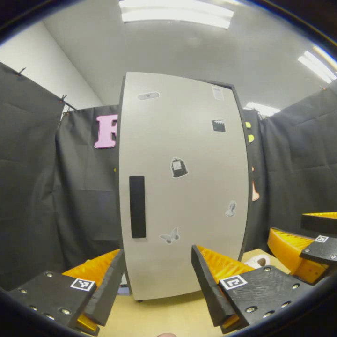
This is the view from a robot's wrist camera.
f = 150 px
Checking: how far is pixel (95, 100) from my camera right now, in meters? 2.306 meters.
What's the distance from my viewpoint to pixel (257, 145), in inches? 46.0 inches.
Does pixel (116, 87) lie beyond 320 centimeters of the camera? No.
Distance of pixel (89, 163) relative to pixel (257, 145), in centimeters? 143.8 centimeters.
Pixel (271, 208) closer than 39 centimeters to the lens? No.
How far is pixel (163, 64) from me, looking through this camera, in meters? 1.732 meters.
